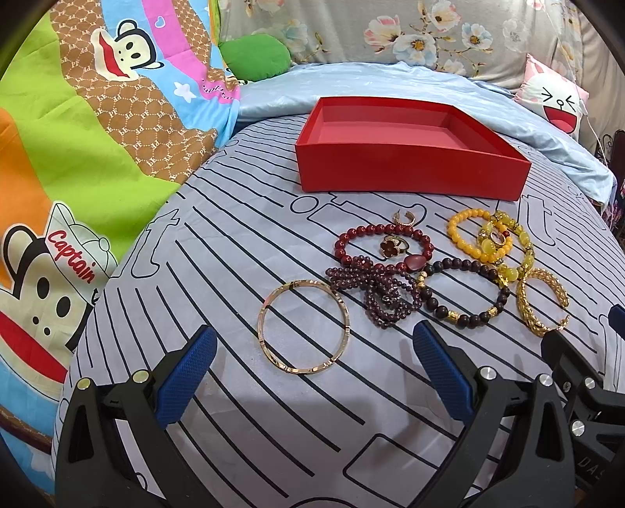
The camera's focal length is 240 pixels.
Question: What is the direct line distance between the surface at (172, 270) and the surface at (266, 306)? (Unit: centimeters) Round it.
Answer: Looks like 9 cm.

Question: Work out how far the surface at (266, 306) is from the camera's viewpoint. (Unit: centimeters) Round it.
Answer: I'd say 15 cm.

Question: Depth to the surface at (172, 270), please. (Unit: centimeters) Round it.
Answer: 17 cm, roughly.

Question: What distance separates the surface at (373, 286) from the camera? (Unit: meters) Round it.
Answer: Around 0.15 m.

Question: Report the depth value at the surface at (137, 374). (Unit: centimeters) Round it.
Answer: Maybe 6 cm.

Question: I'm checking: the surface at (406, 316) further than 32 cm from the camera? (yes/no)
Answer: No

